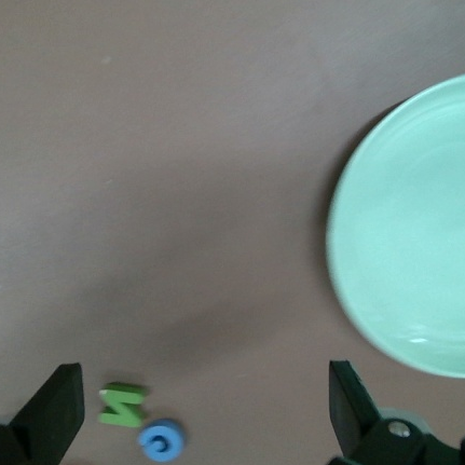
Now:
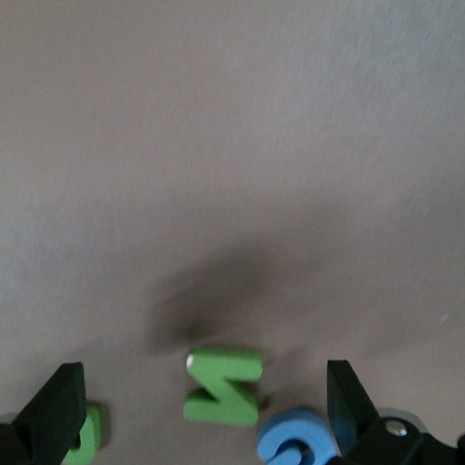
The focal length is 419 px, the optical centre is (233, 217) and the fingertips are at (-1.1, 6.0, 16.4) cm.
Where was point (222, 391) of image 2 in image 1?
[120, 408]
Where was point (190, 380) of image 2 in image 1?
[102, 402]
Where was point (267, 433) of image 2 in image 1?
[144, 431]
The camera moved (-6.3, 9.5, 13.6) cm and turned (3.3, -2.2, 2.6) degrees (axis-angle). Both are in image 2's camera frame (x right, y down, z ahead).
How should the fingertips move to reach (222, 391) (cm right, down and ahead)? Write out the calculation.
In image 1: (120, 408)
Lens distortion: small
With the camera's turn undone = (120, 408) rotated by (-3.3, 2.2, -2.6) degrees = (144, 441)
Shift in x = 144 − 222 = -78 px
Pixels from centre = 144 − 233 = -89 px
Depth = (focal length × move right − pixels from centre × move ahead) / shift = (419 × (-6.3) − (-89) × 13.6) / (-78) = (-2639.7 − (-1210.4)) / (-78) = -1429.3 / (-78) = 18.3 cm
Right of the camera = (x − centre x) × depth / focal length = (222 − 233) × 18.3 / 419 = -0.5 cm
Down from the camera = (y − centre y) × depth / focal length = (391 − 217) × 18.3 / 419 = 7.6 cm
From the fingertips = (right, down, depth) − fingertips = (-0.5, 7.6, 18.3) − (-1.1, 6.0, 16.4) = (0.6, 1.6, 1.9) cm
Between the fingers? no
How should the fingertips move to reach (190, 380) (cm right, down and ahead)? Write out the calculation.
In image 1: (102, 402)
Lens distortion: small
With the camera's turn undone = (102, 402) rotated by (-3.3, 2.2, -2.6) degrees = (125, 435)
Shift in x = 125 − 190 = -65 px
Pixels from centre = 125 − 233 = -108 px
Depth = (focal length × move right − pixels from centre × move ahead) / shift = (419 × (-6.3) − (-108) × 13.6) / (-65) = (-2639.7 − (-1468.8)) / (-65) = -1170.9 / (-65) = 18.0 cm
Right of the camera = (x − centre x) × depth / focal length = (190 − 233) × 18.0 / 419 = -1.8 cm
Down from the camera = (y − centre y) × depth / focal length = (380 − 217) × 18.0 / 419 = 7.0 cm
From the fingertips = (right, down, depth) − fingertips = (-1.8, 7.0, 18.0) − (-1.1, 6.0, 16.4) = (-0.7, 1.0, 1.6) cm
Between the fingers? maybe
